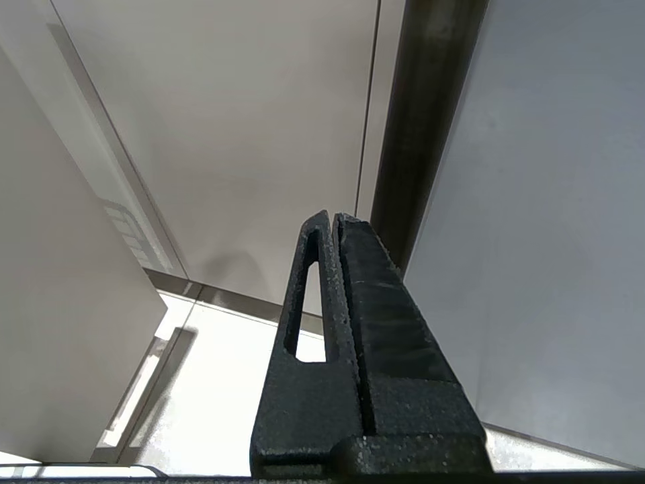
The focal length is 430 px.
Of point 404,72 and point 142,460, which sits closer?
point 404,72

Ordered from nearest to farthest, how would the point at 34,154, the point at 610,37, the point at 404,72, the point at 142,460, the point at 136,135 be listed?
the point at 610,37 → the point at 404,72 → the point at 34,154 → the point at 136,135 → the point at 142,460

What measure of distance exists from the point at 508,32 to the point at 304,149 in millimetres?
268

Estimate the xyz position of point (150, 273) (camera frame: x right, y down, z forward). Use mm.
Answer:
(-410, 75, 1009)

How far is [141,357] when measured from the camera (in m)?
0.822

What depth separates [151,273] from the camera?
1.010 metres

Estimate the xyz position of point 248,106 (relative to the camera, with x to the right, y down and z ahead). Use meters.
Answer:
(-0.079, -0.142, 0.453)

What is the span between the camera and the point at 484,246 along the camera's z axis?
401 mm

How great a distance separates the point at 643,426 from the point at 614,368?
172 mm

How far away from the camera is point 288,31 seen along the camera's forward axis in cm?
37.3

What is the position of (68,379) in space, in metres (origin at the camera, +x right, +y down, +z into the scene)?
(-0.376, 0.203, 0.618)

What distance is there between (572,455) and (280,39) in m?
0.803

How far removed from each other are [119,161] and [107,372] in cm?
36.3

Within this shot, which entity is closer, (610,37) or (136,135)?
(610,37)

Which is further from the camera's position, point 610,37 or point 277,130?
point 277,130

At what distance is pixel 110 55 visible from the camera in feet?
1.465

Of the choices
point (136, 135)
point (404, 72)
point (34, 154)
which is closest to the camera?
point (404, 72)

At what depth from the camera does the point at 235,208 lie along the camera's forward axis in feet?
2.017

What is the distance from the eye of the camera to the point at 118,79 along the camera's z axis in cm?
47.3

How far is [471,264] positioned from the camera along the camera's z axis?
425 mm

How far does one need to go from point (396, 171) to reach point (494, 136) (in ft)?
0.564

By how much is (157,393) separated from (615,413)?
778 mm

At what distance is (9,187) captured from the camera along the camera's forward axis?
0.435 m
